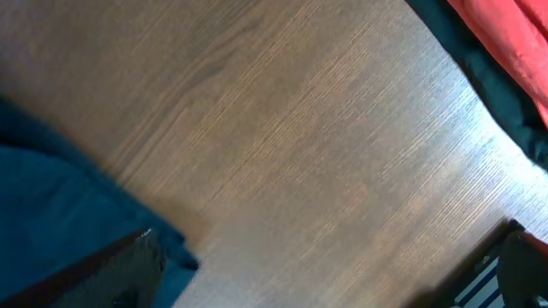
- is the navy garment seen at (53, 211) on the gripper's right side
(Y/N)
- N
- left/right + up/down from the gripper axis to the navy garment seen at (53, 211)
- Go 265 millimetres left and 156 millimetres down.
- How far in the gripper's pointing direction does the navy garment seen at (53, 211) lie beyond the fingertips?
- About 203 millimetres, forward only.
